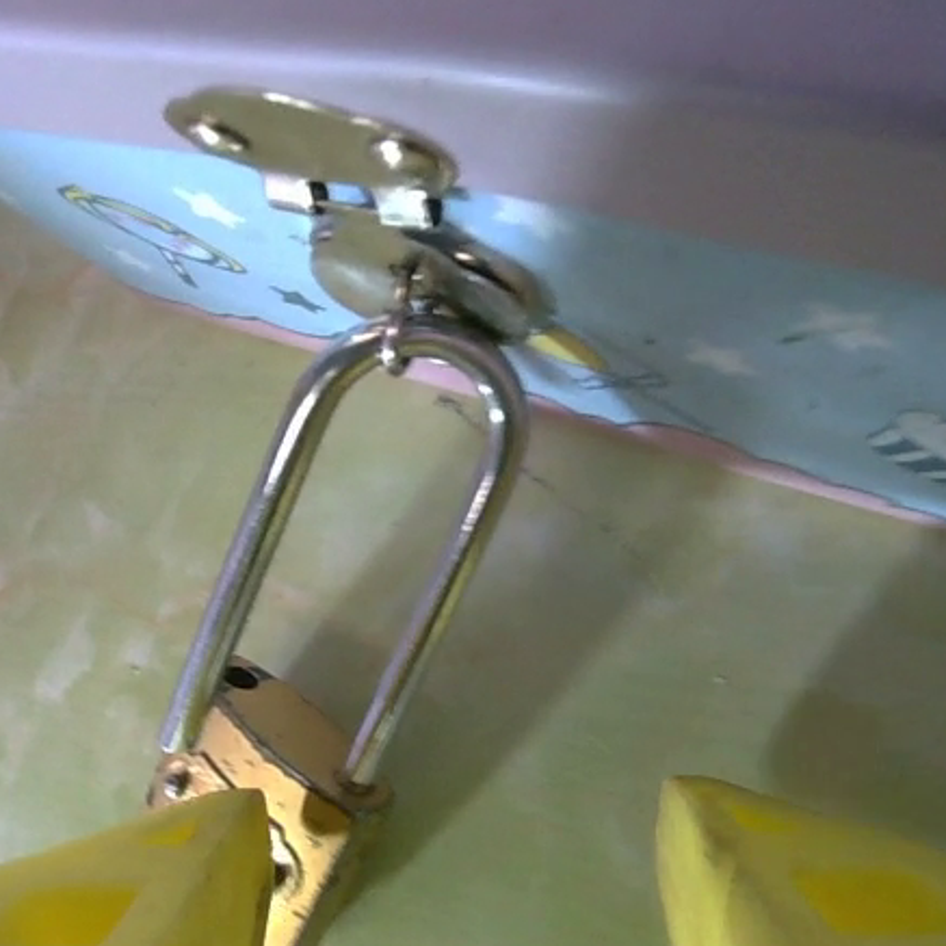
> What's the z-distance of the shackle seen at (x=414, y=332) from the camera?
8 centimeters.
> What's the z-distance of the padlock seen at (x=241, y=730) from the camera?
10 centimeters.
> To center the gripper on the padlock seen at (x=241, y=730), go left or right?
Left.
> To point the jaws dead-on at the shackle seen at (x=414, y=332), how much should they move horizontally and vertically in the tool frame?
Left by 0 centimeters and up by 5 centimeters.
